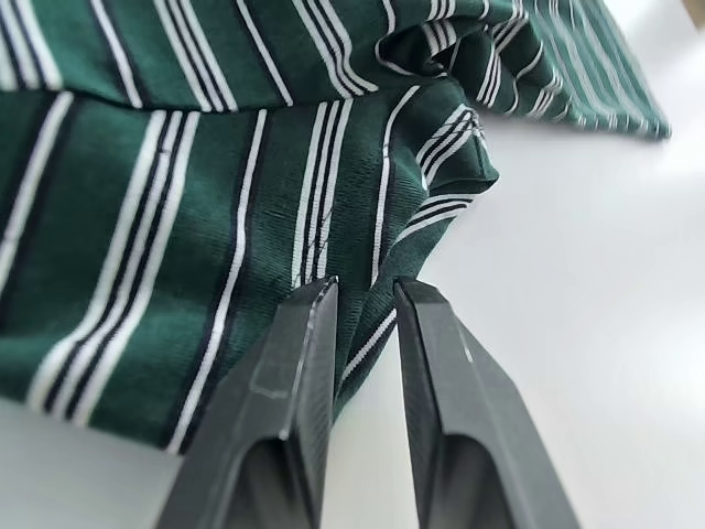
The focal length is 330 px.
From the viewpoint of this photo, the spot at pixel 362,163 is 0.111 meters away.
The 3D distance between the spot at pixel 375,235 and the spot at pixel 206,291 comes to 0.052 meters.
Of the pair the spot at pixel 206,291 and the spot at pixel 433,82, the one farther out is the spot at pixel 433,82.
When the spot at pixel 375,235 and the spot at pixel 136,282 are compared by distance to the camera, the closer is the spot at pixel 136,282.
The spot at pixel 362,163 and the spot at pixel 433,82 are 0.051 meters apart.
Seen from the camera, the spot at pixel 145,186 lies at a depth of 0.086 meters.
